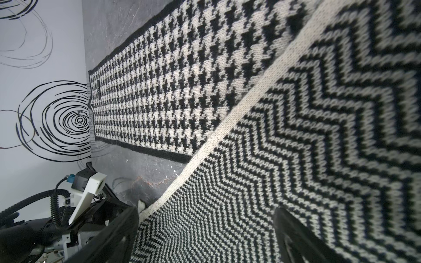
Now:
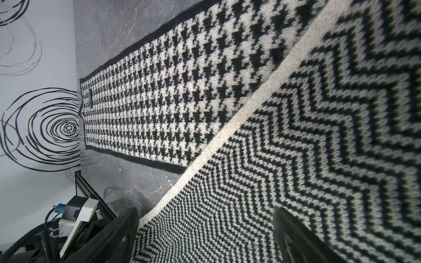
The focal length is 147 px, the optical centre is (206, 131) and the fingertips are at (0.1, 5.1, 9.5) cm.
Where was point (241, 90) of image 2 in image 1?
[252, 68]
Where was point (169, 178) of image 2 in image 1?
[174, 168]
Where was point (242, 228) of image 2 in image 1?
[251, 222]
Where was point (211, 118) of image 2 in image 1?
[217, 102]
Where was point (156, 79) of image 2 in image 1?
[161, 64]
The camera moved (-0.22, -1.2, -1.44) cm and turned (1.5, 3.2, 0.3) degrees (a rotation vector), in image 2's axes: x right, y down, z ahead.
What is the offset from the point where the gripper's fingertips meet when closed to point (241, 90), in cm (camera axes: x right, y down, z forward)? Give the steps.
Match in image 1: (252, 68)
Lens distortion: small, but non-square pixels can throw off triangulation
Estimated depth ≈ 16.7 cm
Right of the camera ≈ 3.9 cm
Down from the camera ≈ -4.3 cm
Offset = (right, down, depth) - fingertips = (3.9, -4.3, 16.7) - (0.1, 5.1, 9.5) = (3.8, -9.4, 7.2) cm
Is that point where the fingertips would close? no
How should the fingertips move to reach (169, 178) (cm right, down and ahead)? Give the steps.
Match in image 1: (174, 168)
Lens distortion: small
With the camera's turn undone = (174, 168) rotated by (-1.5, -3.2, -0.3) degrees = (165, 173)
Shift in y = 173 - 178 = -5 px, too small to triangulate
Estimated depth ≈ 25.6 cm
Right of the camera ≈ -6.5 cm
Down from the camera ≈ 7.8 cm
Offset = (right, down, depth) - fingertips = (-6.5, 7.8, 25.6) - (0.1, 5.1, 9.5) = (-6.6, 2.7, 16.1) cm
Is that point where the fingertips would close? no
